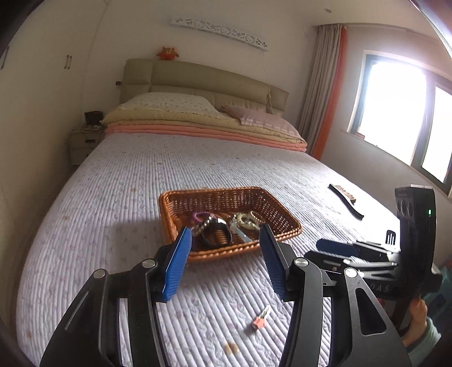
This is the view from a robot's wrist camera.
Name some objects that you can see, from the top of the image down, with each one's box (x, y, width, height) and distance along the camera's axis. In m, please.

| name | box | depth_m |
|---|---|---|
| beige curtain | [297, 24, 46, 130] | 2.127 |
| orange plush toy | [157, 47, 22, 13] | 1.294 |
| white patterned pillow | [118, 92, 107, 27] | 1.073 |
| pink pillow | [223, 105, 78, 34] | 1.300 |
| folded quilt | [106, 124, 201, 28] | 1.090 |
| brown wicker basket | [159, 187, 143, 74] | 0.390 |
| purple bracelet | [192, 211, 24, 13] | 0.371 |
| beaded bracelet | [250, 211, 14, 16] | 0.402 |
| beaded bracelet | [192, 215, 24, 22] | 0.322 |

